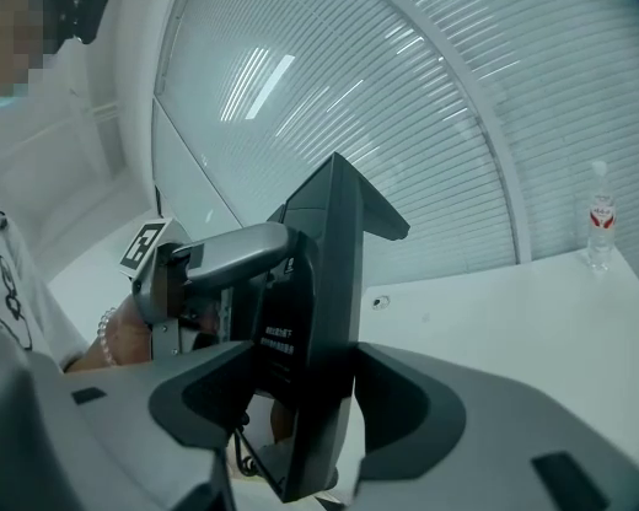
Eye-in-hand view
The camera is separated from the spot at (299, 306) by 0.093 m.
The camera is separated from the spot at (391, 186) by 0.484 m.
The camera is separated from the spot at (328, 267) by 0.091 m.
